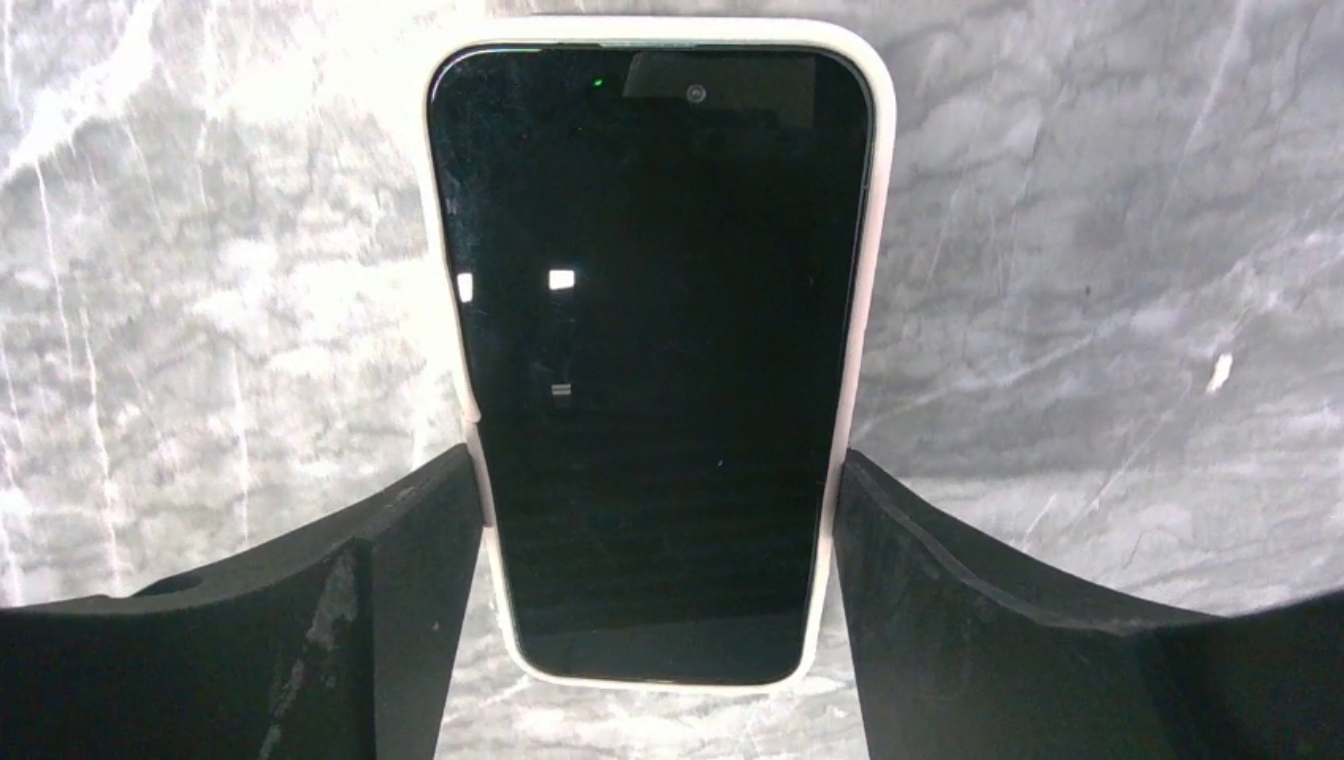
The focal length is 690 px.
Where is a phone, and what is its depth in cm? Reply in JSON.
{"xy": [655, 173], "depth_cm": 11.3}
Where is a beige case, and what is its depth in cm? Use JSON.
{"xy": [809, 35], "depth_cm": 10.4}
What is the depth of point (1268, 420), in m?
0.140
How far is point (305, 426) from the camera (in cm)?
15.7
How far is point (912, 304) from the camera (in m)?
0.134
